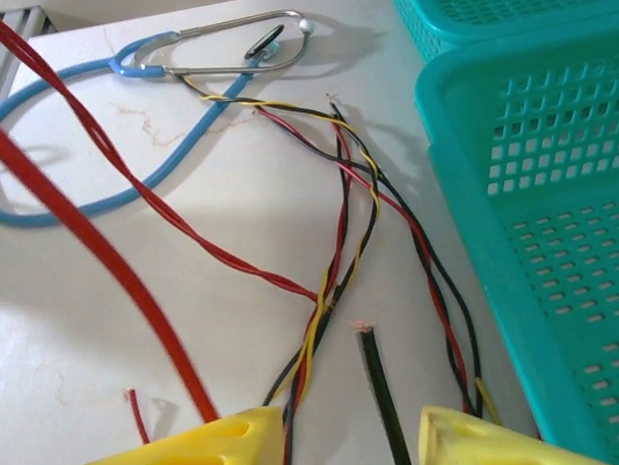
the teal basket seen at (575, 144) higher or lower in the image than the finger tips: higher
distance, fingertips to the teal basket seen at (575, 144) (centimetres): 26
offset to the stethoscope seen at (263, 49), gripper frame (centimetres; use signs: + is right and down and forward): (-8, -6, 38)
